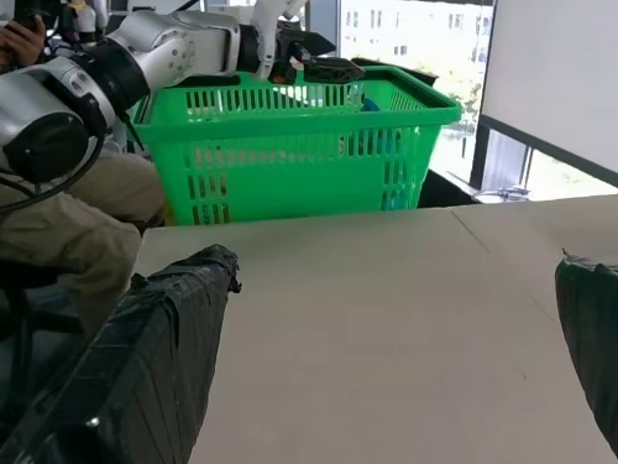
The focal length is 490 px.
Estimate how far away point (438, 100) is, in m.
0.586
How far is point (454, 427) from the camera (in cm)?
29.3
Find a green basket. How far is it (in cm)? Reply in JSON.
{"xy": [300, 147], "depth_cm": 51.4}
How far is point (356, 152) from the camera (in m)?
0.540
